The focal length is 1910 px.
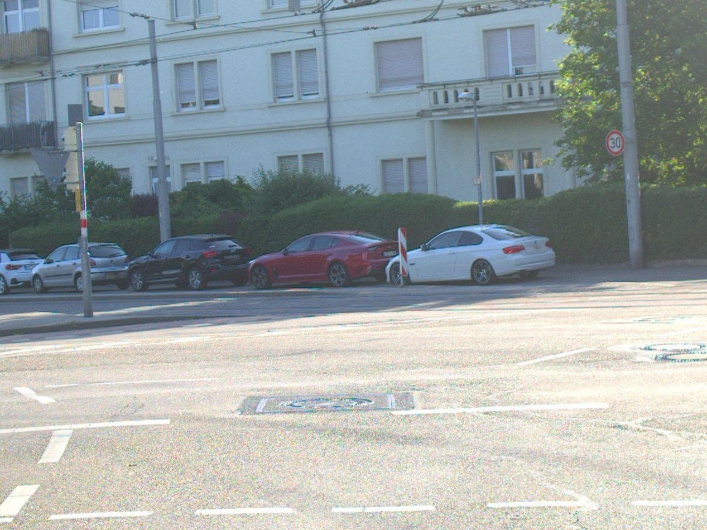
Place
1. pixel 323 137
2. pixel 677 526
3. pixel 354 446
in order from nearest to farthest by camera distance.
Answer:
pixel 677 526
pixel 354 446
pixel 323 137

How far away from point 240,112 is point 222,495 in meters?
64.4

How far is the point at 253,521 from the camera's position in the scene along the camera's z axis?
9.26 m

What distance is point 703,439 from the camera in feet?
38.8

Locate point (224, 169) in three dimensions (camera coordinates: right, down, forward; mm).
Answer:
(-5066, -3716, 74611)

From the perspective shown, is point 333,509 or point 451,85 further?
point 451,85

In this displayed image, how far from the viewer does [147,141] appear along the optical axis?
250ft

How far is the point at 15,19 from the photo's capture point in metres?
78.9

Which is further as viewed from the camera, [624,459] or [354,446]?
[354,446]

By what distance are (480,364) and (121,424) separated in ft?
15.8

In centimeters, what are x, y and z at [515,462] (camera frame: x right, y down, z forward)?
(93, 112, 1099)

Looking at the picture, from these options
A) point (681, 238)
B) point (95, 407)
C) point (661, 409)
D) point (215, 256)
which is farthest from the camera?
point (215, 256)

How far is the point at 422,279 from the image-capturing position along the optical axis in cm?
4082

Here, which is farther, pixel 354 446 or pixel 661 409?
pixel 661 409

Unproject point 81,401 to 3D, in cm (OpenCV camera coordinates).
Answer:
(-213, 107, 1493)

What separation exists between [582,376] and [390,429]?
3539 mm

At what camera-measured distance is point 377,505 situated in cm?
966

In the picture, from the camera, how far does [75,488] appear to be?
10392 mm

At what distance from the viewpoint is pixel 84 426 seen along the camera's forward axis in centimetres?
1333

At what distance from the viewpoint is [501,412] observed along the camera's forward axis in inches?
525

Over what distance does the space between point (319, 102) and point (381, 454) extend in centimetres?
6125

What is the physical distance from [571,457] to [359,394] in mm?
4091

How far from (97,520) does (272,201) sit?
5122cm
